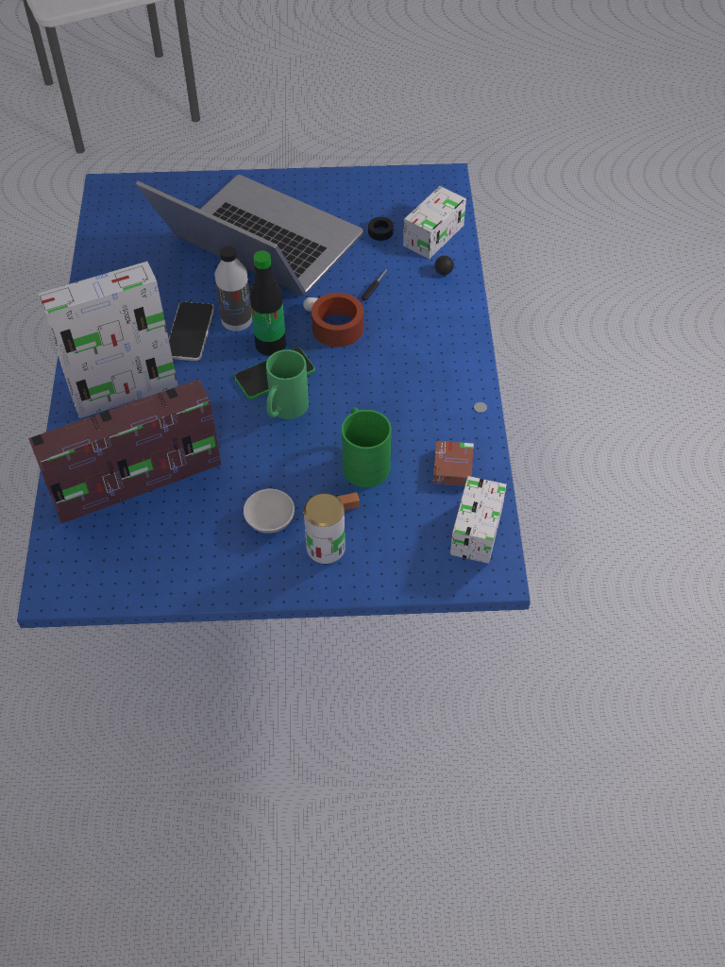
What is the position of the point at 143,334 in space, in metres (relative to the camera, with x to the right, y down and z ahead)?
(-0.390, -0.264, 2.035)

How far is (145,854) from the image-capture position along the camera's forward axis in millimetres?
2289

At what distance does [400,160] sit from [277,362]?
5.463ft

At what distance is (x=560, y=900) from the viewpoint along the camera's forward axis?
7.329 feet

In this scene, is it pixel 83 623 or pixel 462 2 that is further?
pixel 462 2

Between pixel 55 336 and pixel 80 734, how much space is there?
0.925 metres

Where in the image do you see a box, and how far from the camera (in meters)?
(478, 519), 1.910 meters

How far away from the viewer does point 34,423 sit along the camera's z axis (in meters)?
2.935

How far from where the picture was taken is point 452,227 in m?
2.394

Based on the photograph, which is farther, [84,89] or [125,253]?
[84,89]

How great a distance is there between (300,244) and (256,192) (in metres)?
0.194

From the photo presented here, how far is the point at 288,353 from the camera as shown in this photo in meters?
2.086

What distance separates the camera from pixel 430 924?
7.243 feet

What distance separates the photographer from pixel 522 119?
3658mm

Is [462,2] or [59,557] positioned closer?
[59,557]

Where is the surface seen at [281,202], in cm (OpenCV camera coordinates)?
(-17.4, -60.5, 246.5)

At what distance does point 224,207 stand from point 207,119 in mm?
1350

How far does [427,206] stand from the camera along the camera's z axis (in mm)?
2363
